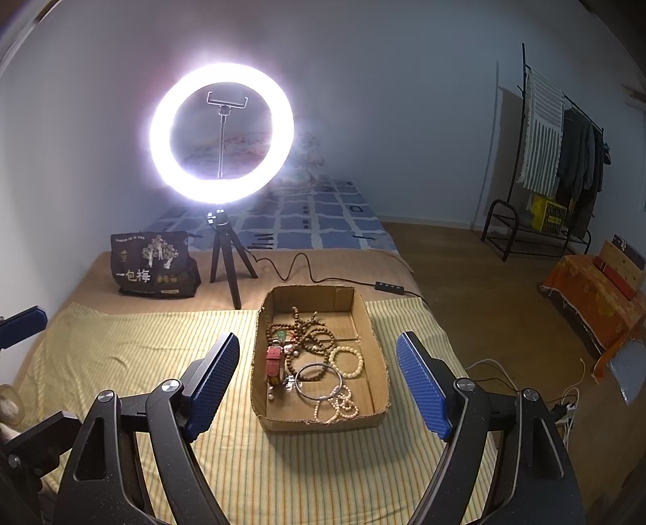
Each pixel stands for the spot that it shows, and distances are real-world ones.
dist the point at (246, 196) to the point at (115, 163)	0.7 m
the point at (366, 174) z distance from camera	1.7 m
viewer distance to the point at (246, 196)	0.4 m
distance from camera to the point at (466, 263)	1.4 m
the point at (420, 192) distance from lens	1.7 m
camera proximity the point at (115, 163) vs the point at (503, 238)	the point at (115, 163)
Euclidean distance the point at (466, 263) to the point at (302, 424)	1.5 m
